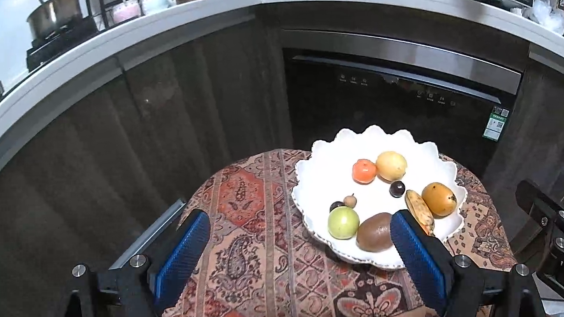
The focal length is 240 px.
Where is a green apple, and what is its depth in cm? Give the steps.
Pixel: (342, 219)
Opposite edges: (327, 222), (359, 222)
Apparent size = 359 - 327 = 32 px
Physical size ≈ 4.7 cm
Distance from the camera = focal length * physical size / apparent size = 240 * 4.7 / 32 = 35.2 cm
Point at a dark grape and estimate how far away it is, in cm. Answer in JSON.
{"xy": [396, 189], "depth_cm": 39.6}
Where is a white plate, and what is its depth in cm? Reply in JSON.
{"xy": [325, 177], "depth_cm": 43.0}
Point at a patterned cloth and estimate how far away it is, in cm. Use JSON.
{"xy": [269, 309], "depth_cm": 27.3}
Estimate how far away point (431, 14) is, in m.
0.373
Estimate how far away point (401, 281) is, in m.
0.288
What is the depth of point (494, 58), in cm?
34.4
